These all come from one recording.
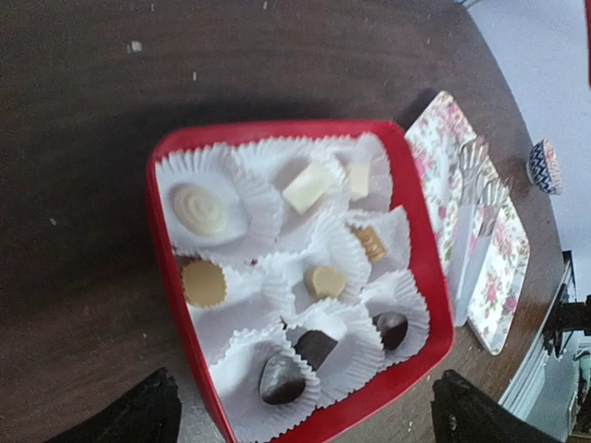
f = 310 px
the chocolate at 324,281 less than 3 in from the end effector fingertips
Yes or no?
No.
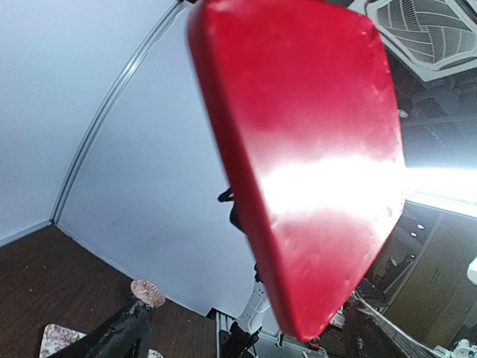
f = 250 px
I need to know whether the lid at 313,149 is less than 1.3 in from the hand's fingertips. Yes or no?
No.
